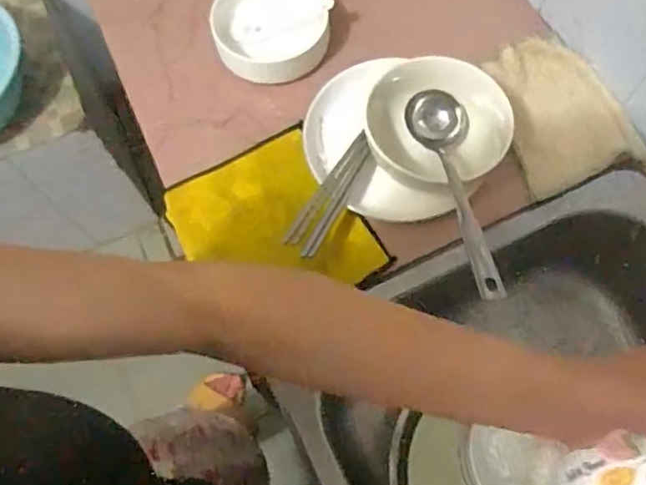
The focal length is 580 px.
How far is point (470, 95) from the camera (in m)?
0.514
